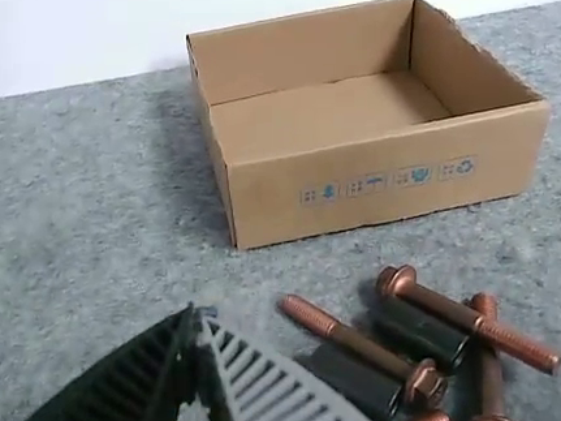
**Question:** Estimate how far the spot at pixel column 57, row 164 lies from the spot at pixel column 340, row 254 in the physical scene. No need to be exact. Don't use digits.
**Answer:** nineteen centimetres

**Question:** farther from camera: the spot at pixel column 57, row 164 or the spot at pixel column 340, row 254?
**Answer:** the spot at pixel column 57, row 164

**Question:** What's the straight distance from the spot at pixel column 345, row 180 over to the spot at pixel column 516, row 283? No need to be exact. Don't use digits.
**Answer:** nine centimetres

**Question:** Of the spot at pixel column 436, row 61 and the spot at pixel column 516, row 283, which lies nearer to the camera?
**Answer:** the spot at pixel column 516, row 283

